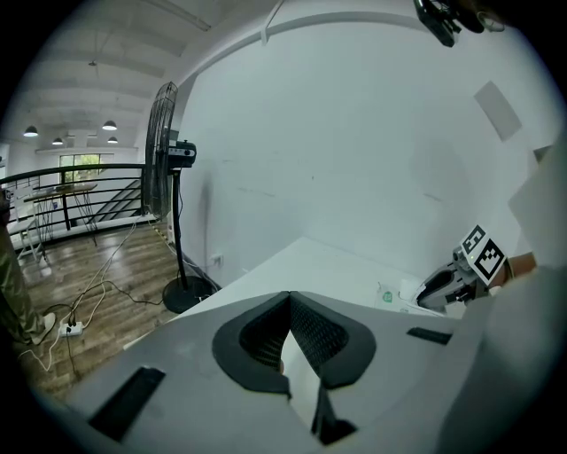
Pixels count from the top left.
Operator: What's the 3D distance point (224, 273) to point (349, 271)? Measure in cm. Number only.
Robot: 84.8
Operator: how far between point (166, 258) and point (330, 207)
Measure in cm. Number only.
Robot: 169.6
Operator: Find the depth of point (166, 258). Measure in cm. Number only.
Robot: 118.3
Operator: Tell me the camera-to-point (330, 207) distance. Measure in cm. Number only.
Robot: 50.9
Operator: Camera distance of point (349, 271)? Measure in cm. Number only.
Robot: 36.3
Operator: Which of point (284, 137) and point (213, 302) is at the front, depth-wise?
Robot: point (213, 302)
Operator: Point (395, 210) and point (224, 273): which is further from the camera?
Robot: point (224, 273)
